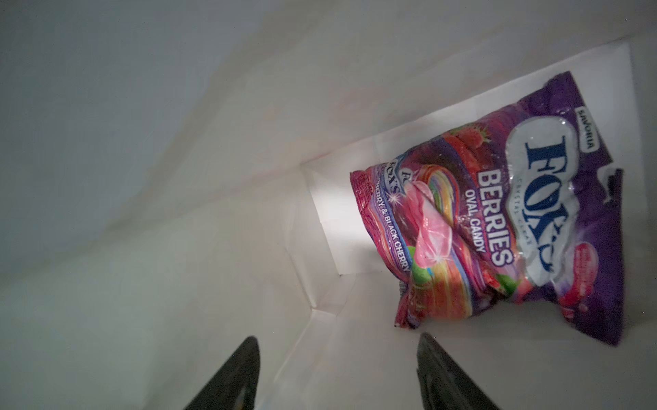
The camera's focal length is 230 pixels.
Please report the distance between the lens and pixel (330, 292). ~9.0 in
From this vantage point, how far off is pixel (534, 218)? ~5.2 in
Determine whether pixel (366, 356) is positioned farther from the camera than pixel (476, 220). yes
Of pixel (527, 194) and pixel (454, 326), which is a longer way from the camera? pixel (454, 326)
